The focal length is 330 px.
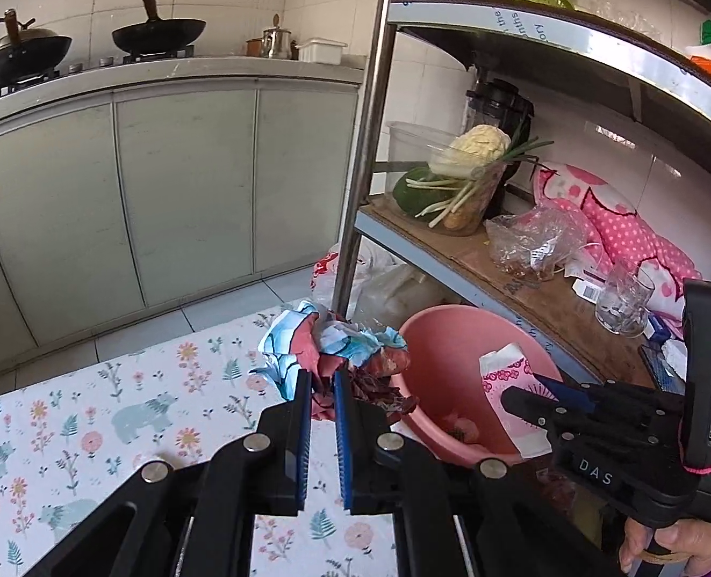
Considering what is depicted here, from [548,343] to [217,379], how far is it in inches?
16.16

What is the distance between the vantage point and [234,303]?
42.68 inches

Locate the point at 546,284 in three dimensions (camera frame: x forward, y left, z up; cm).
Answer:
(46.1, -30.2, 0.8)

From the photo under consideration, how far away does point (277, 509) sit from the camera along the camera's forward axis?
6.2 cm

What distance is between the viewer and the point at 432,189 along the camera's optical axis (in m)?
0.513

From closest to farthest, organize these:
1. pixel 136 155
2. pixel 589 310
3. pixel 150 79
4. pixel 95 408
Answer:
pixel 95 408, pixel 589 310, pixel 150 79, pixel 136 155

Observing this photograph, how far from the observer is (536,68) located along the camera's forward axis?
562 mm

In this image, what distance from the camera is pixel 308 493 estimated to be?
0.713 feet

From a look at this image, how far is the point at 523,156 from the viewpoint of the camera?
0.532 metres

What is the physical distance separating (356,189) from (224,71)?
0.505 m

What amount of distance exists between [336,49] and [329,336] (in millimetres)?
998

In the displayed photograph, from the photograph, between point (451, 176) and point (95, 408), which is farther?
point (451, 176)

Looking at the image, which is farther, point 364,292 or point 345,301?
point 345,301

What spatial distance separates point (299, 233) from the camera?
1174 mm

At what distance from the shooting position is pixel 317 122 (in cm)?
95.7

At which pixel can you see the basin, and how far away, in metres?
[450,356], 0.463 metres

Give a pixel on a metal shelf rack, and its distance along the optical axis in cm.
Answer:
(370,109), 50.6 cm

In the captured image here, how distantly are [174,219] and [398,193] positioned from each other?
63.9cm

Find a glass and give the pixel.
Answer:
(622, 302)

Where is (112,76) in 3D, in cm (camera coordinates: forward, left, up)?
(47.9, 53.0, 49.2)
